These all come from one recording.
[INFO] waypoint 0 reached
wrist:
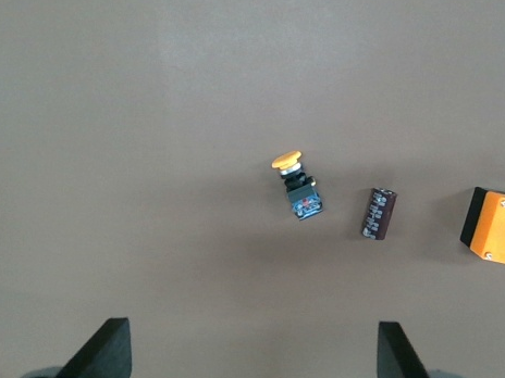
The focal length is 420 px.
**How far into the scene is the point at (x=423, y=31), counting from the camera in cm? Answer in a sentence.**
That's 48.2 cm.

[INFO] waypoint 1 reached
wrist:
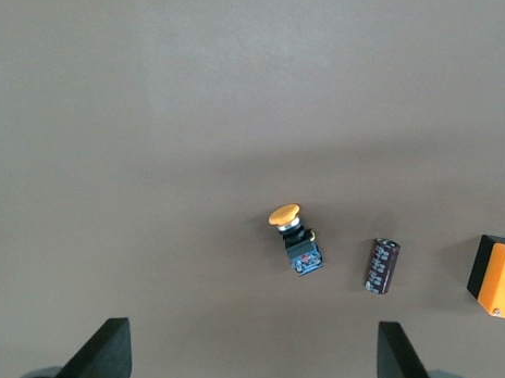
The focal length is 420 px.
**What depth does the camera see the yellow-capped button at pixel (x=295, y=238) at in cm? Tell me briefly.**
Depth: 48.9 cm.

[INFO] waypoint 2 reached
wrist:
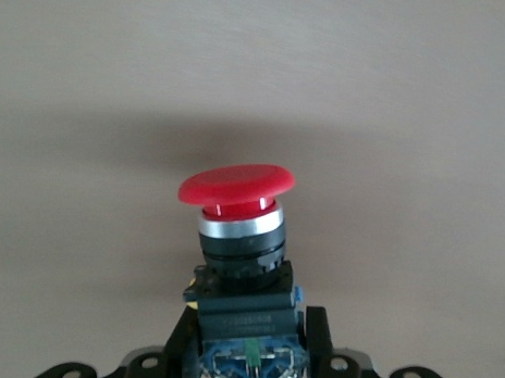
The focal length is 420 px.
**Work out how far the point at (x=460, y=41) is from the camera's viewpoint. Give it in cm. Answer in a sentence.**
That's 23.9 cm.

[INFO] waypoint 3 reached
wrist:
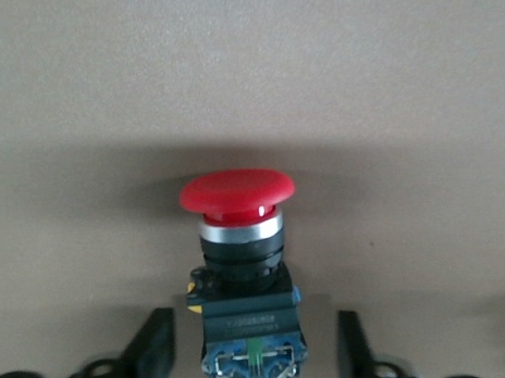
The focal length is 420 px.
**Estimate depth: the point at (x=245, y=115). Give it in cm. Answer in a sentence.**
I'd say 15.9 cm.

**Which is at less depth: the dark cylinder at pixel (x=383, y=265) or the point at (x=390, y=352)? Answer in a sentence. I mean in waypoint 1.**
The point at (x=390, y=352) is closer to the camera.

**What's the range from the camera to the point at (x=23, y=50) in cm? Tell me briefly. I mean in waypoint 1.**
49.1 cm or so.

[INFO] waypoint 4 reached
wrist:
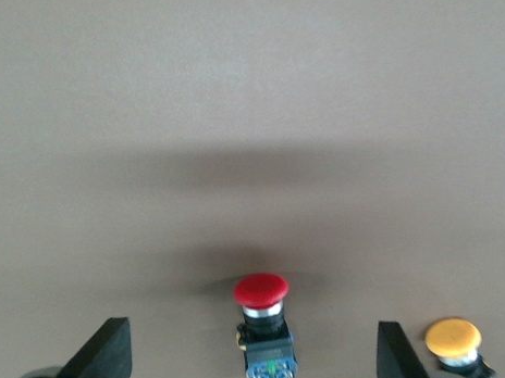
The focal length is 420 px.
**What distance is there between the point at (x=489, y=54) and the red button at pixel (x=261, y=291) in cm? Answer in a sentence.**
I'd say 23.3 cm.

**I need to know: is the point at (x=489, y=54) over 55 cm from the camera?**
No.

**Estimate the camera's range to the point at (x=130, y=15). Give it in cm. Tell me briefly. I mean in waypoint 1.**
Estimated at 47.2 cm.

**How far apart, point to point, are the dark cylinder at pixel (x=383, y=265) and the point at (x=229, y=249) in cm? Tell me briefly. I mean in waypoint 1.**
Roughly 18.8 cm.

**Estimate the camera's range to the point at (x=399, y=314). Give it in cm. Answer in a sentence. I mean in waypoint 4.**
I'd say 32.1 cm.

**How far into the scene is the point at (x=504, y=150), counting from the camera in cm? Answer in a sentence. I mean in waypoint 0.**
That's 50.5 cm.

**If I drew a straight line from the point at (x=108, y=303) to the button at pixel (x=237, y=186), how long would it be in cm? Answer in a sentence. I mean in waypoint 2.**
I get 18.0 cm.

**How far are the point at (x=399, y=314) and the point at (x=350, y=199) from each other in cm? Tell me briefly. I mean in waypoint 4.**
Estimated: 10.2 cm.

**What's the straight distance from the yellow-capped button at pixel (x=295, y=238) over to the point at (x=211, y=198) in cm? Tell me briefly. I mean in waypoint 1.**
Roughly 11.2 cm.

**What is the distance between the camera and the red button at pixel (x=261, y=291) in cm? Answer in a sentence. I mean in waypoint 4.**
It's roughly 29.2 cm from the lens.

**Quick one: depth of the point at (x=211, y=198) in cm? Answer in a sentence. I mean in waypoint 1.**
The depth is 51.4 cm.

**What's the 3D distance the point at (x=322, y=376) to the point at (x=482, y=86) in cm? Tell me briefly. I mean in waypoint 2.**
Somewhere around 21.4 cm.

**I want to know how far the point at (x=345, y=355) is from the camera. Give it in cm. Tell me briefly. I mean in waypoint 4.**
About 32.8 cm from the camera.

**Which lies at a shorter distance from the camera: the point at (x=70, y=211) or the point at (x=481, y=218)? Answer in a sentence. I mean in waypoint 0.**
I'd say the point at (x=481, y=218).

